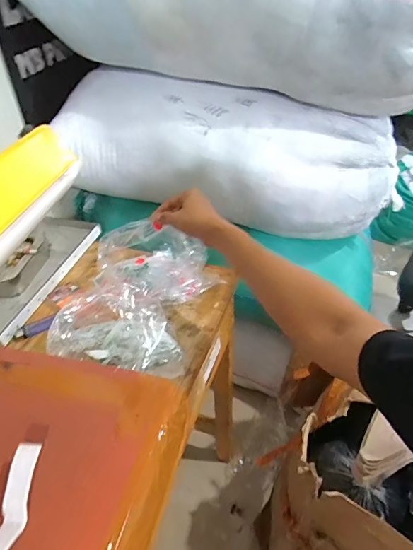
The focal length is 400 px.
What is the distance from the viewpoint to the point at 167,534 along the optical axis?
43.19 inches

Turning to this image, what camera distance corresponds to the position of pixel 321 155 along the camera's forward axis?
2.941 feet

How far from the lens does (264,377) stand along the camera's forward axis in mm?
1405

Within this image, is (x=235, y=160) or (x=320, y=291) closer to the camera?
(x=320, y=291)

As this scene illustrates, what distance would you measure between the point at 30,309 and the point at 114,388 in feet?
1.191

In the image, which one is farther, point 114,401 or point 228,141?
point 228,141

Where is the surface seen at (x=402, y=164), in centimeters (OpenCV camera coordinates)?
(99.2, -56.2, 204.5)

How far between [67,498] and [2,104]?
872 millimetres

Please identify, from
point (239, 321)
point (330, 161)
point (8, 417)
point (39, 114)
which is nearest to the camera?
point (8, 417)

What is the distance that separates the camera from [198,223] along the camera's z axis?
593 mm

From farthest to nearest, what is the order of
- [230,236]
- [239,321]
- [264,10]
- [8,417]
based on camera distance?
[239,321]
[264,10]
[230,236]
[8,417]

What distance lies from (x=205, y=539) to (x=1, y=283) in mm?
884

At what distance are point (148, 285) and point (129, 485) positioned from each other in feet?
1.298

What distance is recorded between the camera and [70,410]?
41.4 cm

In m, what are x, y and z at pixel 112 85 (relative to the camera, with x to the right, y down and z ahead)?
(-0.224, -0.449, 0.957)

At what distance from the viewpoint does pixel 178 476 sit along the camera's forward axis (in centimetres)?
121.0

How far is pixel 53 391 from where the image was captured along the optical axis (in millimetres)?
426

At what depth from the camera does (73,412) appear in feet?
1.355

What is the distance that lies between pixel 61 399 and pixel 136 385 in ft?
0.255

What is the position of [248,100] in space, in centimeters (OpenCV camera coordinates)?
(9.7, -40.0, 92.5)

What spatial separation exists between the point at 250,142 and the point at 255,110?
0.080 meters

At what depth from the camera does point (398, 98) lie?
86.6 cm

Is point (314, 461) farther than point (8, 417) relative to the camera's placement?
Yes
